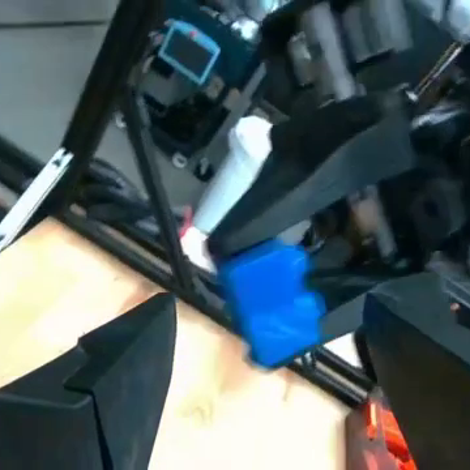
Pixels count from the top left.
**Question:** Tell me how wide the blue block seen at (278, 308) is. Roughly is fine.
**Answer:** 2 cm

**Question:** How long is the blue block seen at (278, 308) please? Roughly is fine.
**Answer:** 3 cm

